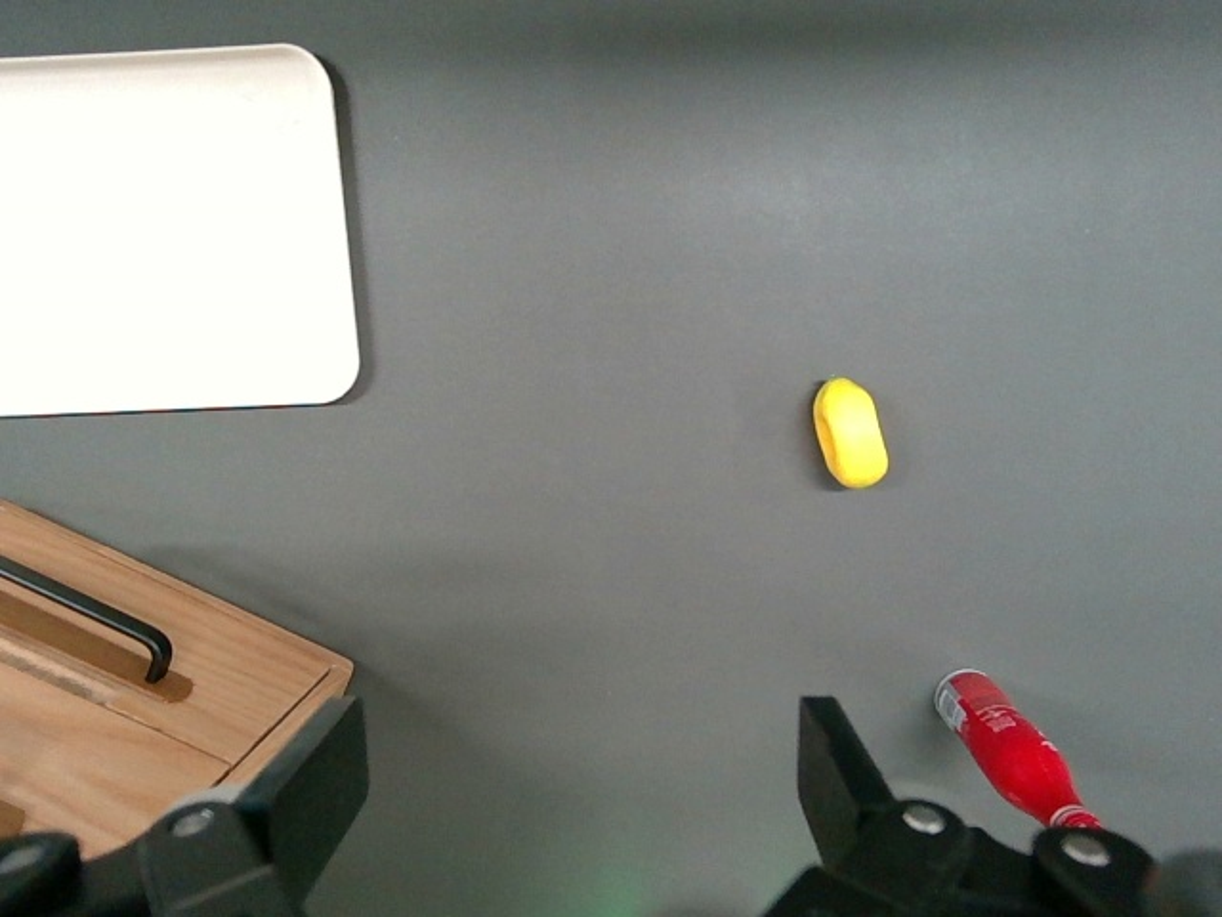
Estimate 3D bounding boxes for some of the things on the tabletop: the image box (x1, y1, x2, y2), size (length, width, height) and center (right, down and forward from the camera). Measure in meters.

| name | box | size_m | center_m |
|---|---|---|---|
| yellow toy | [813, 378, 888, 489] | [0.078, 0.041, 0.066] | [0.173, -0.021, 0.551] |

